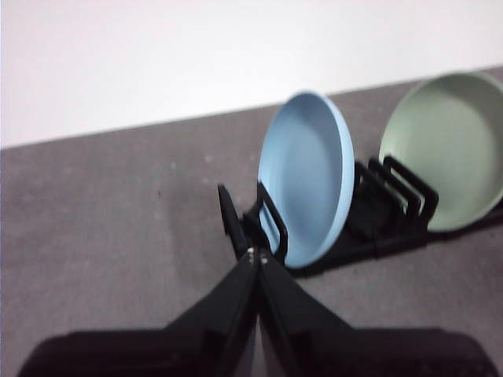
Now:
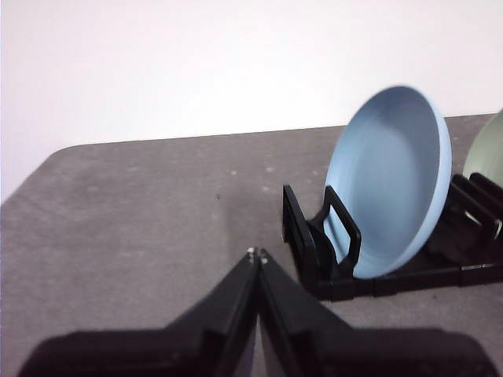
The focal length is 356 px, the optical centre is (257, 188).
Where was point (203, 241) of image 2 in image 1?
[148, 243]
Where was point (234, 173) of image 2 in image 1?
[173, 166]
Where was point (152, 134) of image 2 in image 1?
[84, 128]
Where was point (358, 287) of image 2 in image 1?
[291, 273]
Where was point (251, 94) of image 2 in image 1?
[183, 79]
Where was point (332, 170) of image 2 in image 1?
[263, 162]
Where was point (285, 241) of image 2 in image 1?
[226, 234]
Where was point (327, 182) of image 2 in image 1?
[259, 176]
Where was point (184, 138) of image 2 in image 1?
[119, 130]
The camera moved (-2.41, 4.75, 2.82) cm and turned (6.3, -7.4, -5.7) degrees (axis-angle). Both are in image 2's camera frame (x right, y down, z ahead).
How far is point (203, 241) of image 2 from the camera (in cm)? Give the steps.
Same point in image 1: (148, 243)
Lens distortion: small
With the camera's turn undone = (148, 243) rotated by (-6.3, 7.4, 5.7) degrees = (188, 273)
Disparity in y = 273 - 241 = 32 px
Pixels from centre = 273 - 188 = 85 px
Depth = (focal length · move down - pixels from centre · move ahead) / disparity = (356 · 4.75 - 85 · 2.82) / 32 = (1691 - 239.7) / 32 = 1451.3 / 32 = 45.4 cm
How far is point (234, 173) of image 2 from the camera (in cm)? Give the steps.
Same point in image 1: (173, 166)
Lens distortion: small
With the camera's turn undone = (173, 166) rotated by (-6.3, 7.4, 5.7) degrees = (221, 199)
Disparity in y = 199 - 173 = 26 px
Pixels from centre = 199 - 188 = 11 px
Depth = (focal length · move down - pixels from centre · move ahead) / disparity = (356 · 4.75 - 11 · 2.82) / 26 = (1691 - 31.02) / 26 = 1659.98 / 26 = 63.8 cm
